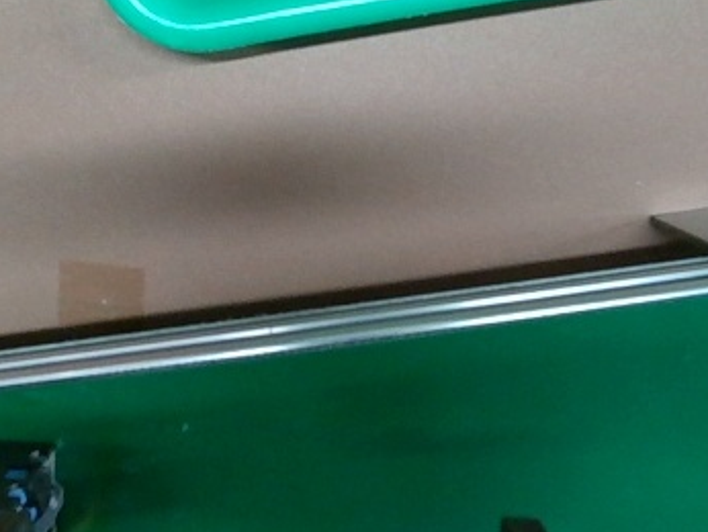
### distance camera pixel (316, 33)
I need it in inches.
About 9.7 inches

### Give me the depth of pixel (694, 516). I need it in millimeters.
About 216 millimeters

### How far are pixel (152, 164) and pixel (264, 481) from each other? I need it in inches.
About 4.4 inches

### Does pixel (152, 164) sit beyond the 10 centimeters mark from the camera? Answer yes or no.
Yes

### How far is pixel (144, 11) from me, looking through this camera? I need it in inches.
About 8.7 inches

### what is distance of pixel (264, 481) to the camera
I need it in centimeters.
About 21.0 centimeters

